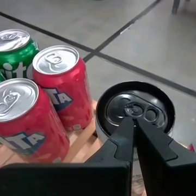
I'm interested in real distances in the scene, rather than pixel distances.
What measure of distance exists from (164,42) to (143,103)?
2225 millimetres

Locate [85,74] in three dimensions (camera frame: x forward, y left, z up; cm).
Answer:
(22.6, 1.5, 2.9)

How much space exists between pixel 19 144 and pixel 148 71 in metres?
1.77

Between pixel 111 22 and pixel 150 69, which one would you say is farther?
pixel 111 22

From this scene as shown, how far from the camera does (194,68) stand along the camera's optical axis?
175.6 centimetres

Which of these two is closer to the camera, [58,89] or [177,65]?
[58,89]

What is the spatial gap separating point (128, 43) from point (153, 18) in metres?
0.71

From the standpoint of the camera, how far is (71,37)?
2.33m

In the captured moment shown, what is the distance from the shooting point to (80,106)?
0.25 m

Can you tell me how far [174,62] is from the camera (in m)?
1.85

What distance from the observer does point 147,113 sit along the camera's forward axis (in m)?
0.12

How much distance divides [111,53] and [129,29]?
55.4 cm

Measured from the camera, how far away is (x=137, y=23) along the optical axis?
95.13 inches

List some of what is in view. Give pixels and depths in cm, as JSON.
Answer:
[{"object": "black can", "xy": [110, 109], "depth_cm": 12.5}]

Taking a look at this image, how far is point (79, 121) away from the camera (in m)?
0.27

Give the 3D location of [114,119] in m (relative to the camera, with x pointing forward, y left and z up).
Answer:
(0.121, -0.012, -0.015)

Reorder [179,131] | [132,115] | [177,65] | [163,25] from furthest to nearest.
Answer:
[163,25], [177,65], [179,131], [132,115]

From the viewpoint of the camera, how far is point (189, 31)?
2.18 meters
